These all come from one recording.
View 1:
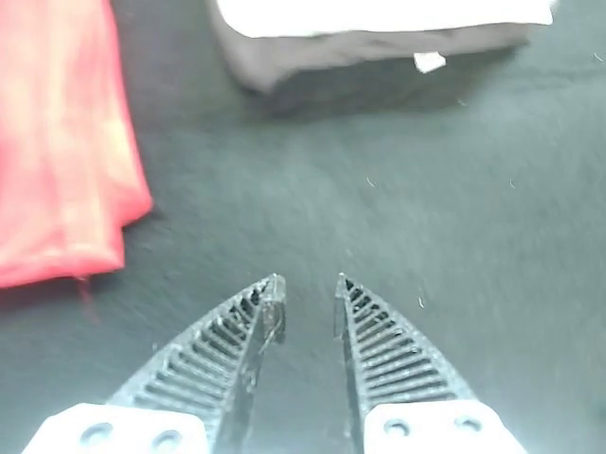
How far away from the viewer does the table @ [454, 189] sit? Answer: The depth at the table @ [454, 189] is 21.2 centimetres.
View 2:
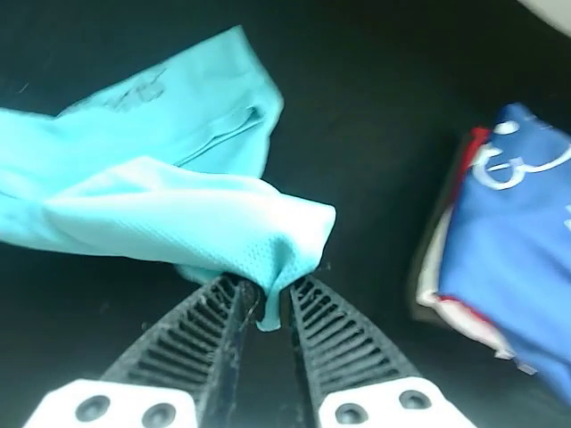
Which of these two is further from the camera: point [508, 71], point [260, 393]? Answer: Of point [508, 71] and point [260, 393], the one sitting further away is point [508, 71].
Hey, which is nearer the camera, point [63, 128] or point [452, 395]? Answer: Of point [63, 128] and point [452, 395], the camera is closer to point [63, 128].
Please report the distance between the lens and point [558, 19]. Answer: Along the camera's viewing axis, point [558, 19] is 36.9 centimetres out.
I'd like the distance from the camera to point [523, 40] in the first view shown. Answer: Point [523, 40] in the first view shown sits 22.7 centimetres from the camera.
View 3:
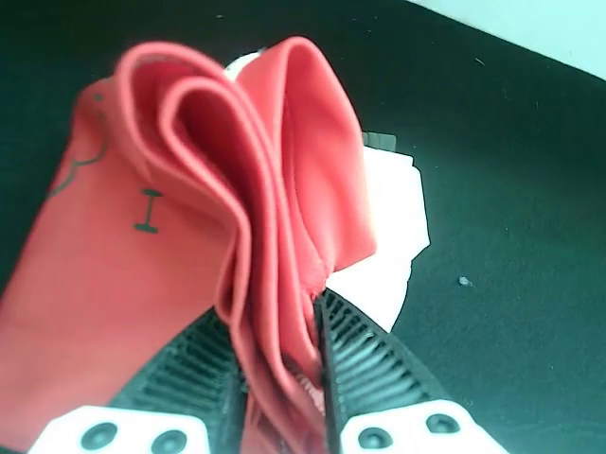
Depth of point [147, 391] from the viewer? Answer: The camera sees point [147, 391] at a depth of 8.5 centimetres.
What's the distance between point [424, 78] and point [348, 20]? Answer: The vector from point [424, 78] to point [348, 20] has a length of 7.3 centimetres.
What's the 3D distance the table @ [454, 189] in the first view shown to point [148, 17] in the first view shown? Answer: Between the table @ [454, 189] in the first view shown and point [148, 17] in the first view shown, the distance is 17.6 centimetres.
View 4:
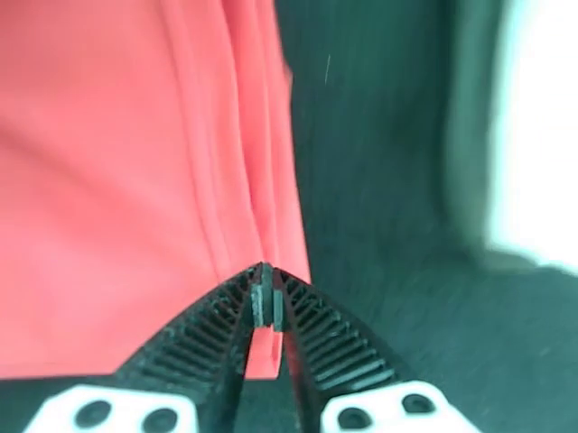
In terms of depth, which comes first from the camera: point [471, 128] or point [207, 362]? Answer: Point [471, 128] and point [207, 362] differ in depth, and the closer of them is point [207, 362].
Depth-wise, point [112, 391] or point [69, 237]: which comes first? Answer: Of point [112, 391] and point [69, 237], the shallower in depth is point [112, 391].
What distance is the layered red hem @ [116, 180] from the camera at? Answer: The layered red hem @ [116, 180] sits 16.1 centimetres from the camera.
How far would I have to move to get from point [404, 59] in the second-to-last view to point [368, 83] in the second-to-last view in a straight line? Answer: A string stretched from point [404, 59] in the second-to-last view to point [368, 83] in the second-to-last view would measure 3.9 centimetres.
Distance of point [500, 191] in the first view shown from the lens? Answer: The depth at point [500, 191] in the first view shown is 21.4 centimetres.
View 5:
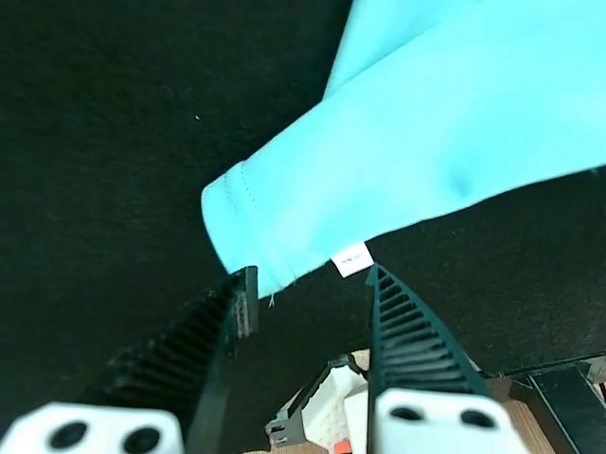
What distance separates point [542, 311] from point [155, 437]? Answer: Point [155, 437] lies at a distance from point [542, 311] of about 19.8 centimetres.
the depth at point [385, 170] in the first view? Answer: The z-distance from the camera to point [385, 170] in the first view is 21.1 centimetres.
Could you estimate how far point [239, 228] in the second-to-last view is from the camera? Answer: Point [239, 228] in the second-to-last view appears at a camera distance of 16.6 centimetres.
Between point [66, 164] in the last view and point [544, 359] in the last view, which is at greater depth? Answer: Of point [66, 164] in the last view and point [544, 359] in the last view, the more distant from the viewpoint is point [544, 359] in the last view.
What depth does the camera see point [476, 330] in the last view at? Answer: Point [476, 330] in the last view lies at roughly 21.5 centimetres from the camera.
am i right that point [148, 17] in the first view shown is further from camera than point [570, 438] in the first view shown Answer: Yes
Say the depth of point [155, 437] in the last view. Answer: From the lens, point [155, 437] in the last view is about 7.2 centimetres away.
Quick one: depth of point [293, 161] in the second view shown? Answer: The range from the camera to point [293, 161] in the second view shown is 33.4 centimetres.
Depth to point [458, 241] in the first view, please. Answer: The photo places point [458, 241] in the first view at a depth of 20.5 centimetres.
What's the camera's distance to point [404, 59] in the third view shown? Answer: The distance between the camera and point [404, 59] in the third view shown comes out to 32.9 centimetres.
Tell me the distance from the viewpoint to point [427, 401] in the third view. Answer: The camera is separated from point [427, 401] in the third view by 8.3 centimetres.
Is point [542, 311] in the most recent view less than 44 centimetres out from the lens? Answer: Yes
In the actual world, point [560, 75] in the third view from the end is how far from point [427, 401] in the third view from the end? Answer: The direct distance between point [560, 75] in the third view from the end and point [427, 401] in the third view from the end works out to 40.4 centimetres.
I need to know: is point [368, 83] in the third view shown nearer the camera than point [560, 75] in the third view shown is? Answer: Yes
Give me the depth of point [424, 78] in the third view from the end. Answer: Relative to the camera, point [424, 78] in the third view from the end sits at a depth of 33.3 centimetres.
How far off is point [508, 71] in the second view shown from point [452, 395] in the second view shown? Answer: The actual distance between point [452, 395] in the second view shown and point [508, 71] in the second view shown is close to 28.7 centimetres.
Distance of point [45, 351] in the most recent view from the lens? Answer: The distance between the camera and point [45, 351] in the most recent view comes out to 20.7 centimetres.
